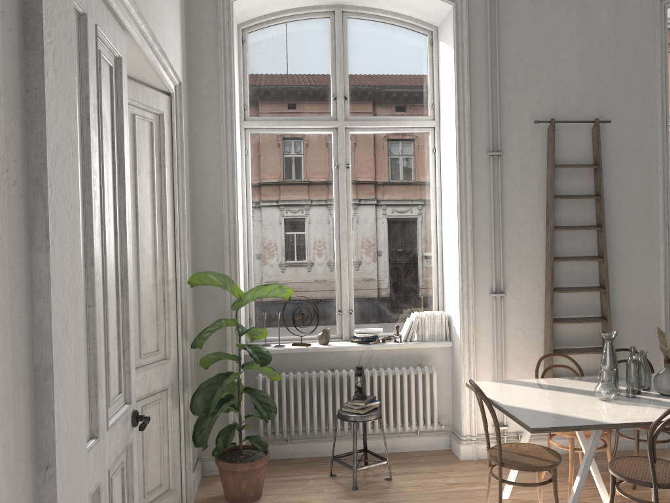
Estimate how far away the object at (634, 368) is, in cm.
378.2
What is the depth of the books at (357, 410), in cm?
449.9
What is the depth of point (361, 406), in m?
4.489
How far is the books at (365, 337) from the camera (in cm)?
505.4
